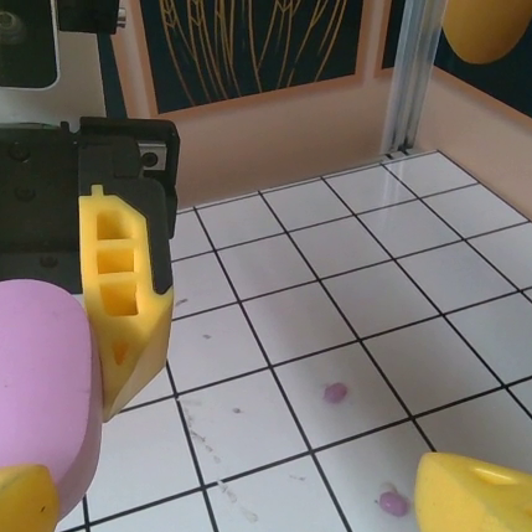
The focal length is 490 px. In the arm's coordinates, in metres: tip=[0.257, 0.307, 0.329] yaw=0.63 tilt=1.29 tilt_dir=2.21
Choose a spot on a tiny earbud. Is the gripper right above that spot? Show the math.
Tiny earbud: at (334, 393)
Spot straight below the gripper: below the image
Offset right in the image ~ 0.094 m
Offset up in the image ~ 0.243 m
Image right, in the arm's axes = (cos(yaw), sin(yaw)) = (cos(0.63), sin(0.63)) = (0.808, 0.589)
Image up, in the arm's axes = (-sin(yaw), cos(yaw)) = (-0.589, 0.808)
Move = offset right * image right + offset up * image up = 0.094 * (0.808, 0.589) + 0.243 * (-0.589, 0.808) = (-0.067, 0.252) m
Target = tip + move = (0.257, 0.307) + (-0.067, 0.252) = (0.190, 0.559) m
Length of the move = sqrt((-0.067)**2 + 0.252**2) = 0.261 m
Lined up (within 0.02 m)? 0.261 >= 0.02, so no
